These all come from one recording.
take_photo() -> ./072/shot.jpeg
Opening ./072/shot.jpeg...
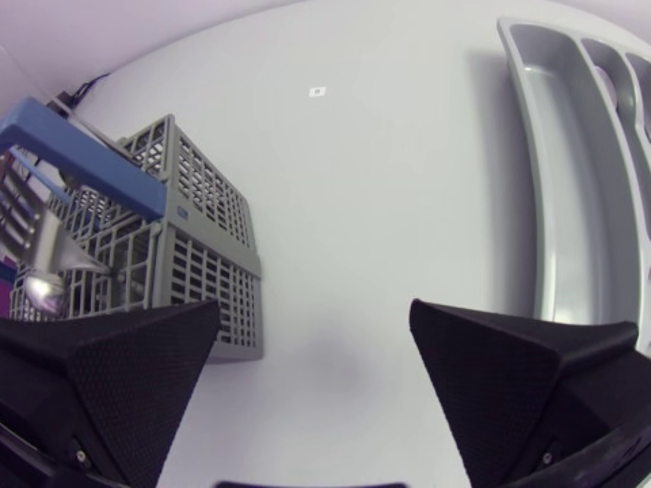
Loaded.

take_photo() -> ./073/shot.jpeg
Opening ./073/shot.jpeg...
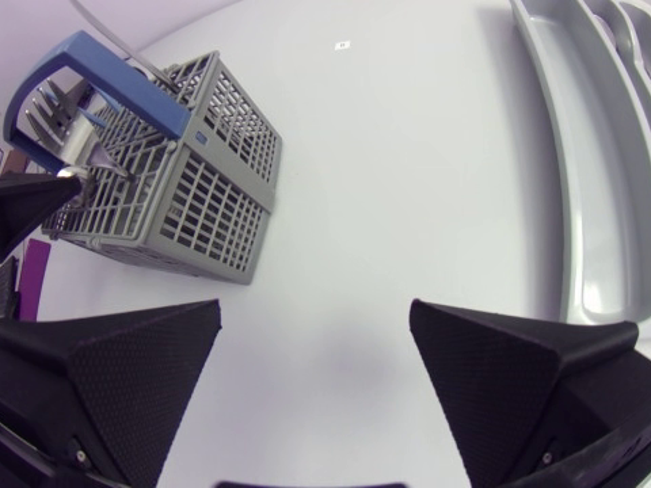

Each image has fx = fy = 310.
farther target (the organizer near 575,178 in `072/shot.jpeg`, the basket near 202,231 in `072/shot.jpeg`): organizer
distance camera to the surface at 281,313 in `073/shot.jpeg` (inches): 9
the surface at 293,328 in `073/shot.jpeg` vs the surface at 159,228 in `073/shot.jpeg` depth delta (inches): 3
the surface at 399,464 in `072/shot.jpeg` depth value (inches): 7
